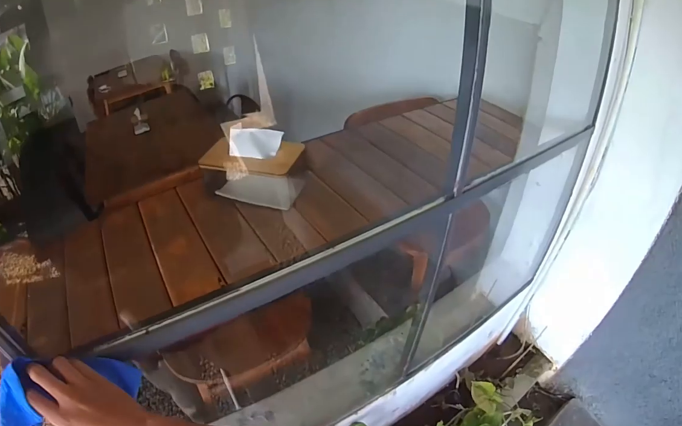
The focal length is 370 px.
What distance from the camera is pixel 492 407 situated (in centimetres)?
107.7

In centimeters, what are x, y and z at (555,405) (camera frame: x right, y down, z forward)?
(102.3, 84.7, 132.7)

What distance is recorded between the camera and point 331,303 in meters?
1.850

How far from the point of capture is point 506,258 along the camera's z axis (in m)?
1.242

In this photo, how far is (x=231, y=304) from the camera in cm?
39.7

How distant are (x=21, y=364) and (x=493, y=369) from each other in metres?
1.562

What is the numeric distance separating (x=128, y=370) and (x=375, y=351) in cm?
75.6

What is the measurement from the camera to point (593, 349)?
44.33 inches

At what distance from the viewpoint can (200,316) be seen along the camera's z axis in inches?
14.98

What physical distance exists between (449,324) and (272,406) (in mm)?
776

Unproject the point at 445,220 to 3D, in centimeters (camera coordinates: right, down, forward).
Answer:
(16.6, 1.1, 57.1)

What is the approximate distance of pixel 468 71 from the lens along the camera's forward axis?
0.435 m

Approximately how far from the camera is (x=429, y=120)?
3.593 ft

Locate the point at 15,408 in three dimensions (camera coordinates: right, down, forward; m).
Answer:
(-0.314, 0.196, 0.219)

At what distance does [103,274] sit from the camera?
1.973ft
